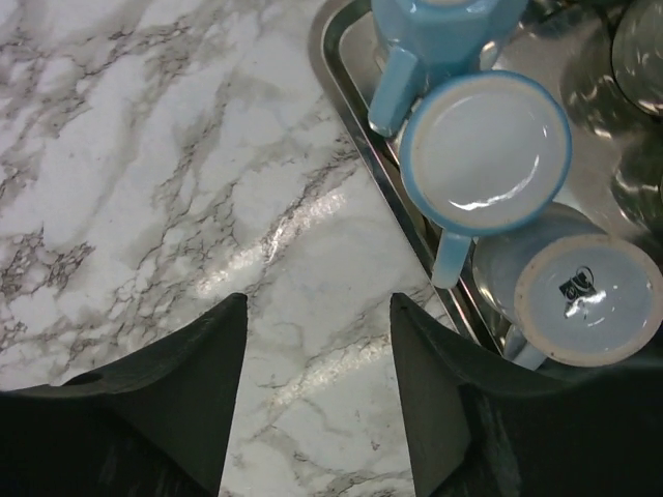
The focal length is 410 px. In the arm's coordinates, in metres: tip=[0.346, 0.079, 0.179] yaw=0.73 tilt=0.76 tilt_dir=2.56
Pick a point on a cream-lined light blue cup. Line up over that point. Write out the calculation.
Cream-lined light blue cup: pixel (484, 152)
Where the gripper would land: (379, 245)
Offset right in the picture ≈ 0.063 m
Offset up in the picture ≈ 0.059 m
Picture right, in the arm's axes = (cos(yaw), sin(yaw)) = (cos(0.73), sin(0.73)) = (0.745, 0.667)
Picture up, in the arm's axes = (-sin(yaw), cos(yaw)) = (-0.667, 0.745)
Move = offset right × picture right + offset up × picture up = 0.063 × (0.745, 0.667) + 0.059 × (-0.667, 0.745) = (0.008, 0.086) m
Target = tip + move = (0.346, 0.079) + (0.008, 0.086) = (0.354, 0.165) m
Distance to move = √(0.008² + 0.086²) = 0.086 m
Lined up before moving (within 0.02 m)? 0.086 ≥ 0.02, so no
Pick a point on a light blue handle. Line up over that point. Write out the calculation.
Light blue handle: pixel (401, 82)
Where the gripper would land: (379, 245)
Offset right in the picture ≈ 0.022 m
Offset up in the picture ≈ 0.100 m
Picture right, in the arm's axes = (cos(yaw), sin(yaw)) = (cos(0.73), sin(0.73)) = (0.745, 0.667)
Picture up, in the arm's axes = (-sin(yaw), cos(yaw)) = (-0.667, 0.745)
Move = offset right × picture right + offset up × picture up = 0.022 × (0.745, 0.667) + 0.100 × (-0.667, 0.745) = (-0.050, 0.089) m
Target = tip + move = (0.346, 0.079) + (-0.050, 0.089) = (0.296, 0.168) m
Distance to move = √((-0.050)² + 0.089²) = 0.102 m
Lined up before moving (within 0.02 m)? 0.102 ≥ 0.02, so no
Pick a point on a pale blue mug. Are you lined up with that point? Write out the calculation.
Pale blue mug: pixel (433, 40)
Where the gripper would land: (379, 245)
Offset right in the picture ≈ 0.038 m
Offset up in the picture ≈ 0.115 m
Picture right, in the arm's axes = (cos(yaw), sin(yaw)) = (cos(0.73), sin(0.73)) = (0.745, 0.667)
Picture up, in the arm's axes = (-sin(yaw), cos(yaw)) = (-0.667, 0.745)
Move = offset right × picture right + offset up × picture up = 0.038 × (0.745, 0.667) + 0.115 × (-0.667, 0.745) = (-0.048, 0.111) m
Target = tip + move = (0.346, 0.079) + (-0.048, 0.111) = (0.298, 0.190) m
Distance to move = √((-0.048)² + 0.111²) = 0.121 m
Lined up (within 0.02 m)? 0.121 ≥ 0.02, so no
